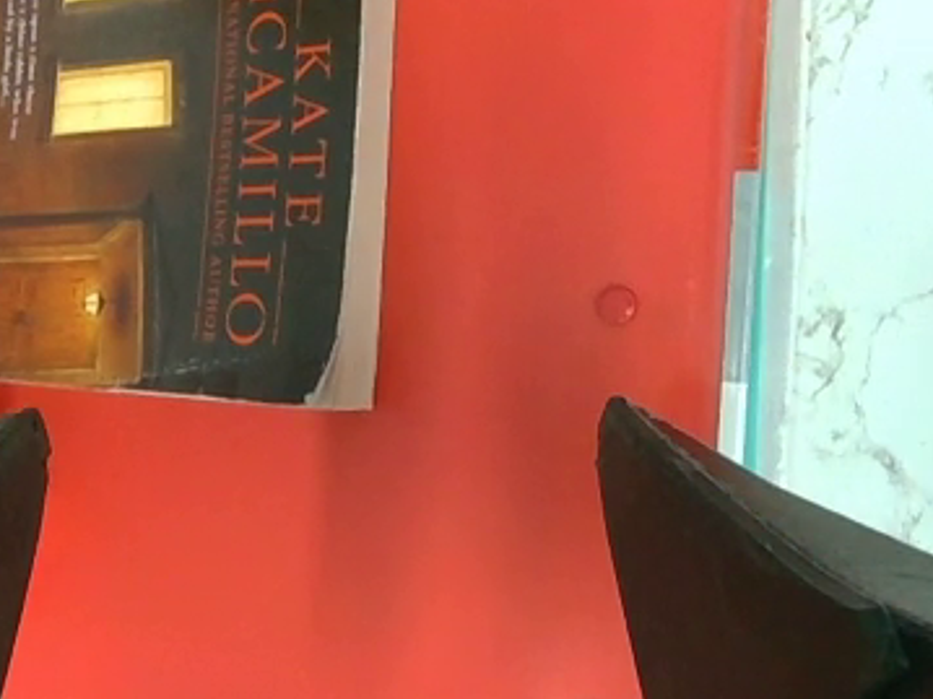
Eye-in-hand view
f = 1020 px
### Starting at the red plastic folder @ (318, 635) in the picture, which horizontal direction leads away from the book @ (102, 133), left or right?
right

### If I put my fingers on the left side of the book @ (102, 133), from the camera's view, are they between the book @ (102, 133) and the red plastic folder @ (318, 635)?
no

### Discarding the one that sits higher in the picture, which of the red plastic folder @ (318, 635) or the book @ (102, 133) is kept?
the red plastic folder

